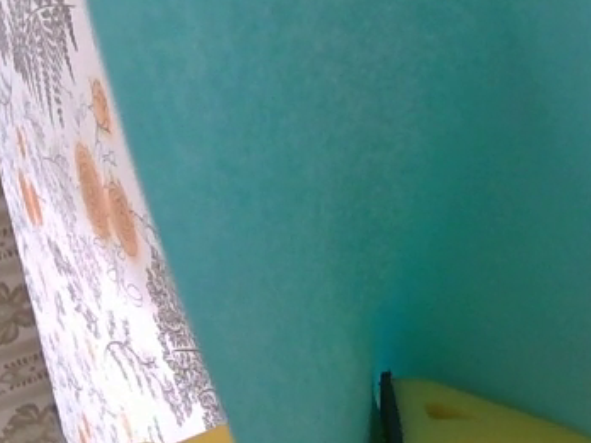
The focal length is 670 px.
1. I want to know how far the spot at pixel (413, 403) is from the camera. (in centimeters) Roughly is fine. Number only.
8
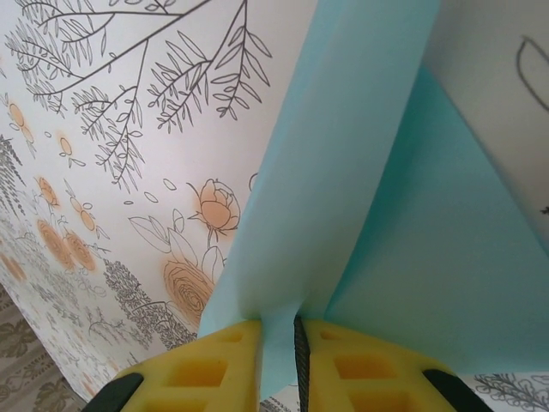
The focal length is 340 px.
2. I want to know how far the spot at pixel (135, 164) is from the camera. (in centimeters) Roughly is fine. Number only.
12
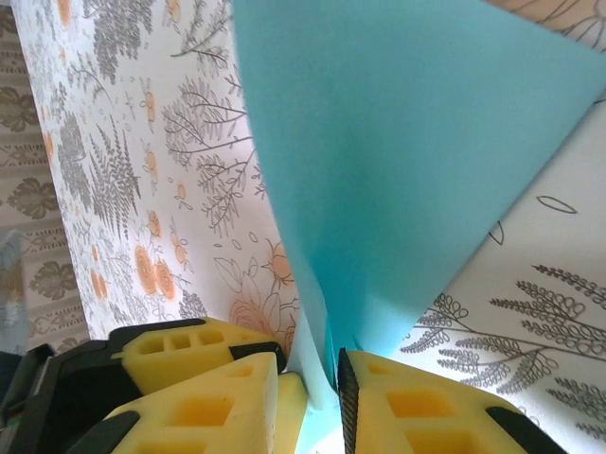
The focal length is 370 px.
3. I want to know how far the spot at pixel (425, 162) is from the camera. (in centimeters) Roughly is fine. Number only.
9
